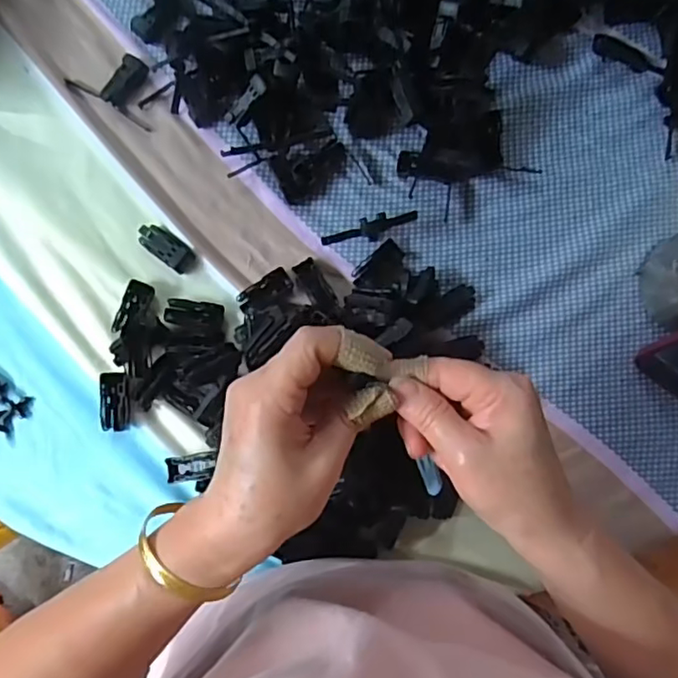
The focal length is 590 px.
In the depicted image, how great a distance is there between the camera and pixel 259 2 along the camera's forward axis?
500 mm

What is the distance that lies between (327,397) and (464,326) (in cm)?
23.7

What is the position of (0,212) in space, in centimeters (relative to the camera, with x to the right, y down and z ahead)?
(-28.7, -10.7, 50.2)

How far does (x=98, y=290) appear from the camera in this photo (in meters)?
0.497

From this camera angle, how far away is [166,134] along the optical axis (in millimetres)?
518

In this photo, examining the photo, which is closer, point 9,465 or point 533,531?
point 533,531

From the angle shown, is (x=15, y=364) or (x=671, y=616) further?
(x=15, y=364)

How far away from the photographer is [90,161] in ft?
1.678

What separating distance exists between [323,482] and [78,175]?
382mm

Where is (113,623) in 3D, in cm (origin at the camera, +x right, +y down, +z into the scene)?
(-10.6, 13.3, 27.8)

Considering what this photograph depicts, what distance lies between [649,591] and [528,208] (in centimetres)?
33.6

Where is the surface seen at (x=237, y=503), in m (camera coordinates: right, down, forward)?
(-0.046, 0.075, 0.270)

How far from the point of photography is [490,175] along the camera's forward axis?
520 mm

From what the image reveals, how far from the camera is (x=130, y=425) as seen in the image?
19.12 inches

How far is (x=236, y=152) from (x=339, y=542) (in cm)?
32.9

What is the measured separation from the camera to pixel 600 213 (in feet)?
1.719

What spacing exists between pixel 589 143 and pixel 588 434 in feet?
0.845

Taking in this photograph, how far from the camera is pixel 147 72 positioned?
51.4 centimetres

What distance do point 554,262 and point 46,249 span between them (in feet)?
1.427

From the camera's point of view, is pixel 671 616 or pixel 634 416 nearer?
pixel 671 616

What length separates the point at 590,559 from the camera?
0.899 ft
